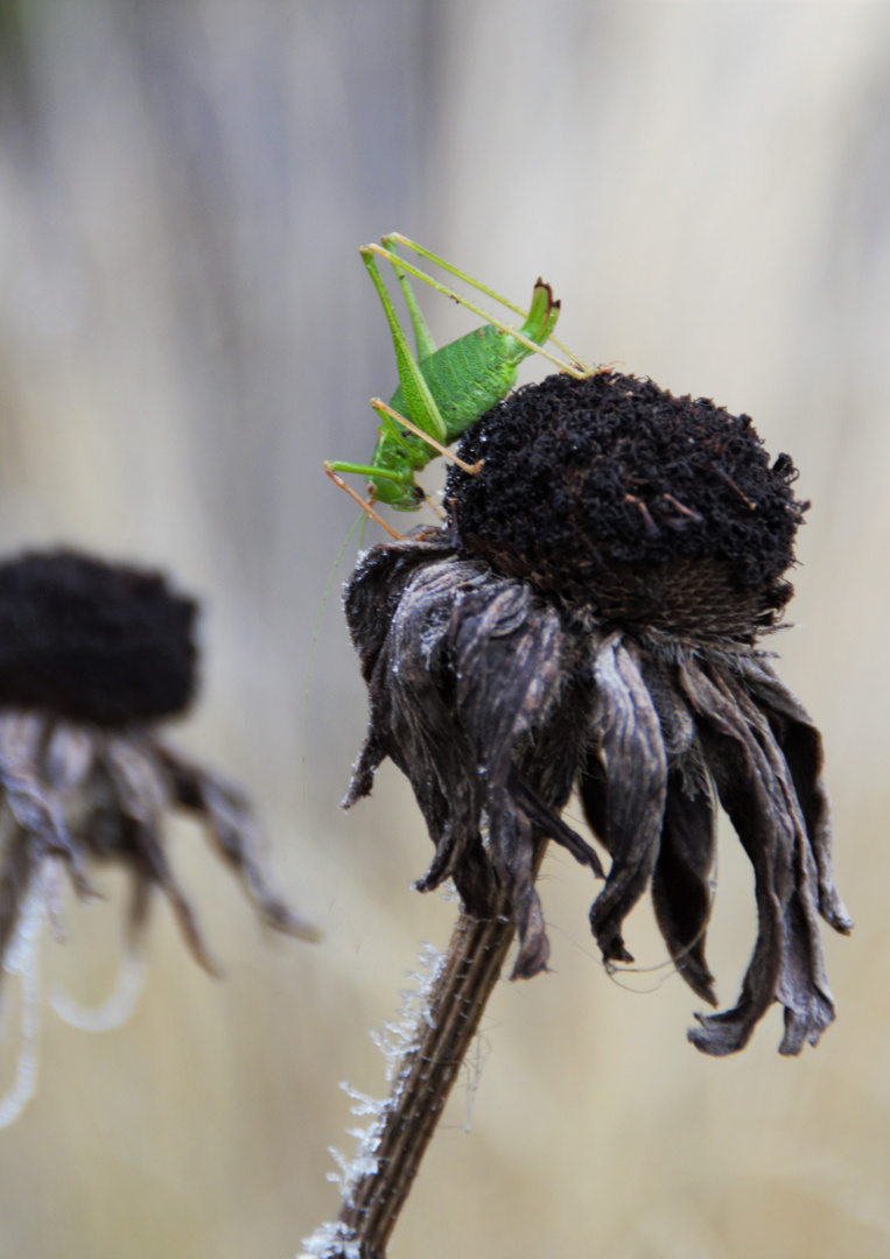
depth reading for the withered petal at pixel (467,725): 5 centimeters
straight-line distance the withered petal at pixel (467,725) to pixel (764,666): 2 centimeters
true distance the dark brown seed cone at pixel (630,505) to the dried flower head at pixel (608,679): 1 centimeter
camera depth of the dark brown seed cone at pixel (630,505): 5 centimeters
pixel (764,666) depth: 6 centimeters
